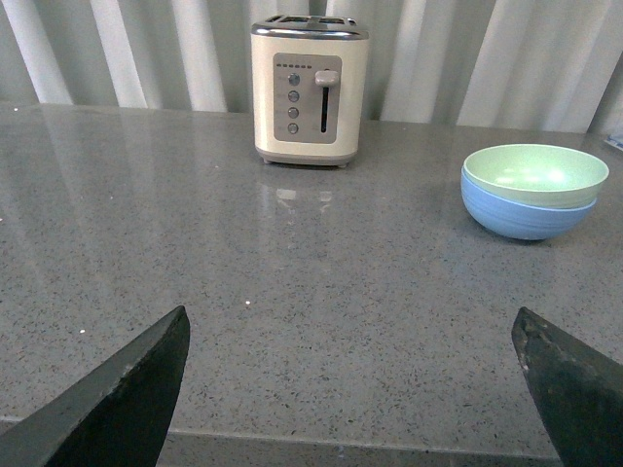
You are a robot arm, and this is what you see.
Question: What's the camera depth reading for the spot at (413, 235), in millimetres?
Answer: 414

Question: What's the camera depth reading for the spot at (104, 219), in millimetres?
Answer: 422

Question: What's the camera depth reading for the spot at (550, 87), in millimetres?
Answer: 760

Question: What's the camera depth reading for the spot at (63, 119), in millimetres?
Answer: 739

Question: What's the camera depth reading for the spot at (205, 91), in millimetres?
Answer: 777

